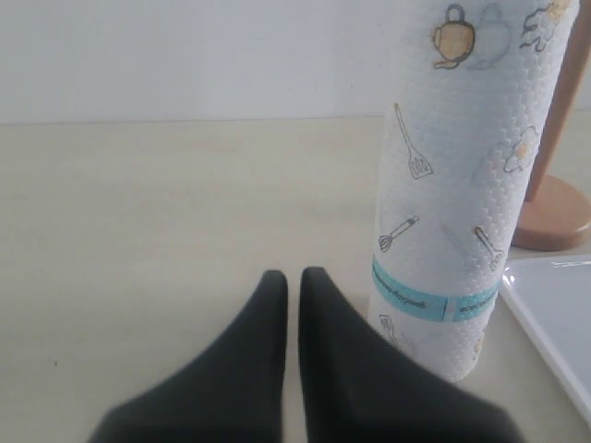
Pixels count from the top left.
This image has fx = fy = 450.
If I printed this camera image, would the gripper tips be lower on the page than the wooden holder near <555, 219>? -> yes
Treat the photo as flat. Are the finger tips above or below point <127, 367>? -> above
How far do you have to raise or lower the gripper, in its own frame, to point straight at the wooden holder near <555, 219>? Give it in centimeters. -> down: 9.3
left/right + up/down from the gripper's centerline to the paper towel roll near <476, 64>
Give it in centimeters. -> right: 7.5, up: 5.8
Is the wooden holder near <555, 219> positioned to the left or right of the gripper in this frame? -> right
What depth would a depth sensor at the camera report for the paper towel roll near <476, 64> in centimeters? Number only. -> 19.2
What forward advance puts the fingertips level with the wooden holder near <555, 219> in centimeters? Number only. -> 29.0
